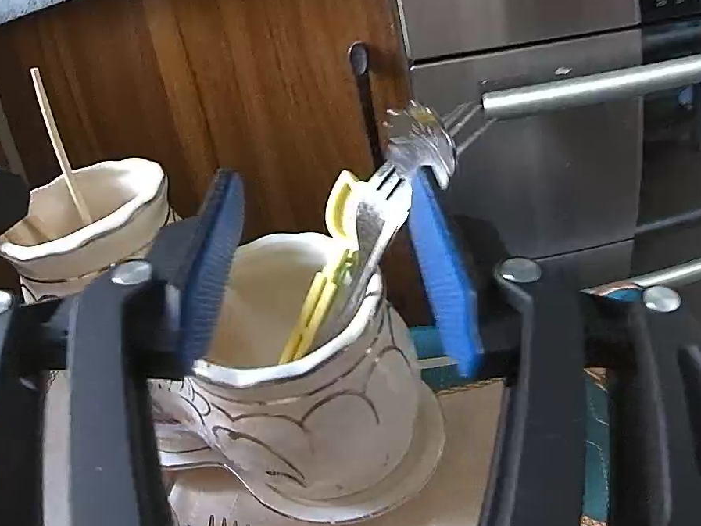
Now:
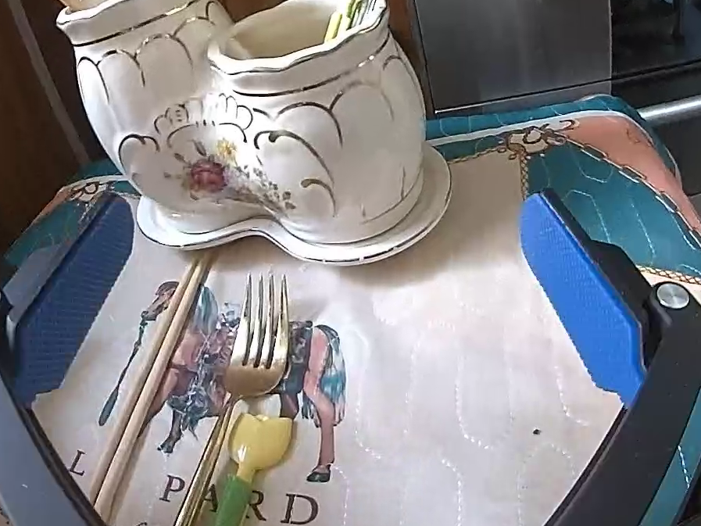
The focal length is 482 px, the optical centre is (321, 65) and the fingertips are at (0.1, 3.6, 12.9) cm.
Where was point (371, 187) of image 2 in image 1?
[347, 473]
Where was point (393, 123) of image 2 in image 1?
[378, 424]
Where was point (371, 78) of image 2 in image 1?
[354, 388]
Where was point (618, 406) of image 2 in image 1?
out of view
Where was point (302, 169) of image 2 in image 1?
[266, 464]
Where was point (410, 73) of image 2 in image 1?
[406, 356]
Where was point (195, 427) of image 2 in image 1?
out of view
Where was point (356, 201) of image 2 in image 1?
[330, 480]
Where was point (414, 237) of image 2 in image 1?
[393, 504]
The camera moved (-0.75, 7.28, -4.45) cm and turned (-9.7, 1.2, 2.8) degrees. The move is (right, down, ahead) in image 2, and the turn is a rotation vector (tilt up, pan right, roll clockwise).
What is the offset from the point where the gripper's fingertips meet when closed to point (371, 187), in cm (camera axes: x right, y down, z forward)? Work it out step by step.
Same point in image 1: (347, 473)
Lens distortion: too large to triangulate
Estimated depth ≈ 19.5 cm
Right of the camera ≈ 2.1 cm
Down from the camera ≈ 5.1 cm
From the fingertips = (right, down, depth) - fingertips = (2.1, 5.1, 19.5) - (0.1, 3.6, 12.9) = (2.0, 1.5, 6.6) cm
Between the fingers? no
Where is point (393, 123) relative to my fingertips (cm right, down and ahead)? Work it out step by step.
Same point in image 1: (378, 424)
Lens distortion: too large to triangulate
Estimated depth ≈ 19.2 cm
Right of the camera = (x - centre x) * depth / focal length = (393 - 321) * 19.2 / 482 = 2.9 cm
Down from the camera = (y - centre y) * depth / focal length = (123 - 65) * 19.2 / 482 = 2.3 cm
From the fingertips = (right, down, depth) - fingertips = (2.9, 2.3, 19.2) - (0.1, 3.6, 12.9) = (2.8, -1.3, 6.3) cm
Between the fingers? no
